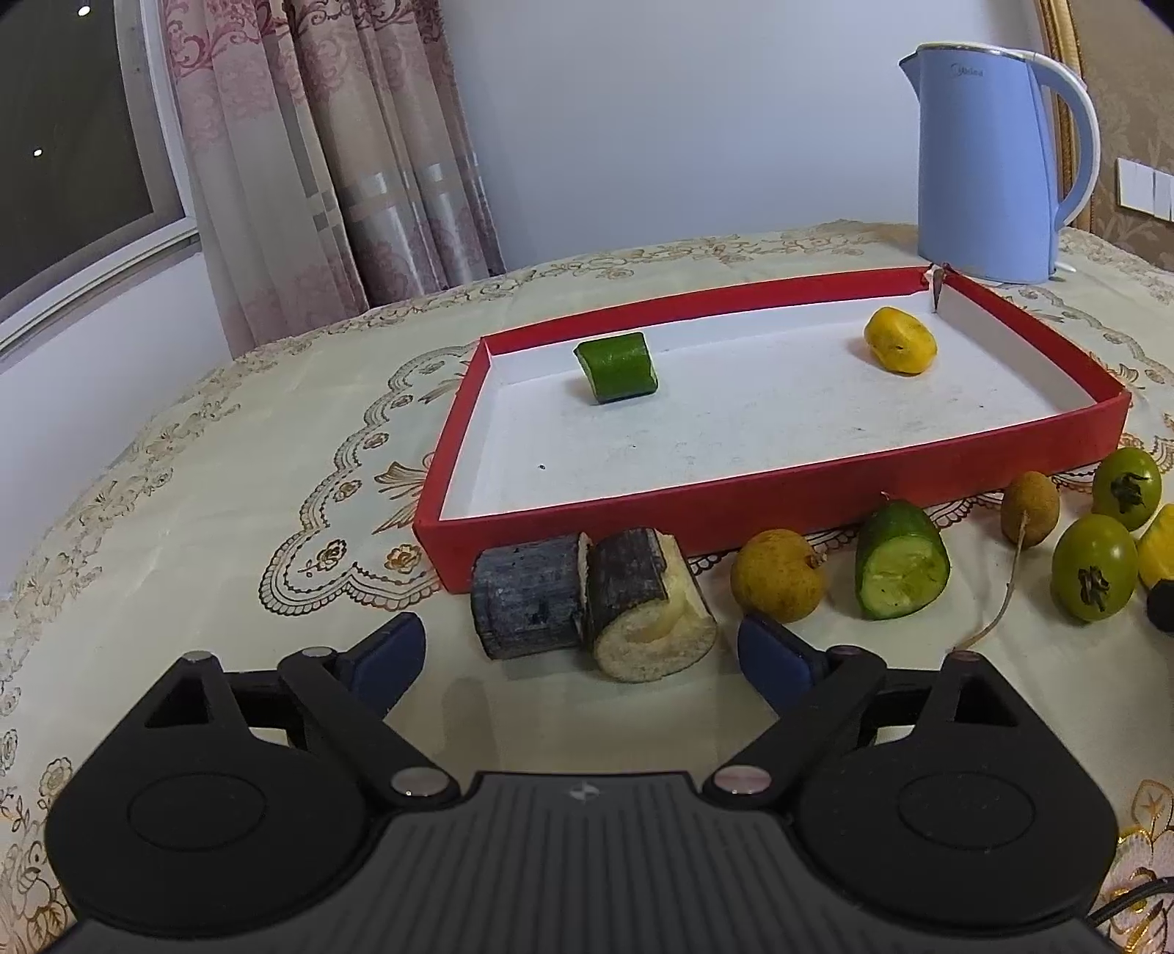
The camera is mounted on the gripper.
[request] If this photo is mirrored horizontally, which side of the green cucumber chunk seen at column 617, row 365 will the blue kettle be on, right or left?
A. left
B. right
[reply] A
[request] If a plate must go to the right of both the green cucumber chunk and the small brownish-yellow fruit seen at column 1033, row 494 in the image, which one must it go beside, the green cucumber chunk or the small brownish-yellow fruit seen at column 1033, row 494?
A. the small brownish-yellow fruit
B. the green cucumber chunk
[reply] A
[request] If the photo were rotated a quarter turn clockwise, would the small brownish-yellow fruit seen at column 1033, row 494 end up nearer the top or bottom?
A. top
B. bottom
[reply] B
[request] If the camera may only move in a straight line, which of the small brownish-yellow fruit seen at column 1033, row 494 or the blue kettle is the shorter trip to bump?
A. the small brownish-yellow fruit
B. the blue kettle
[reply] A
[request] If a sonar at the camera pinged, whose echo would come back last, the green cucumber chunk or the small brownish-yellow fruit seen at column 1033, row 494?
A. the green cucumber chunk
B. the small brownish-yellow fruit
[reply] A
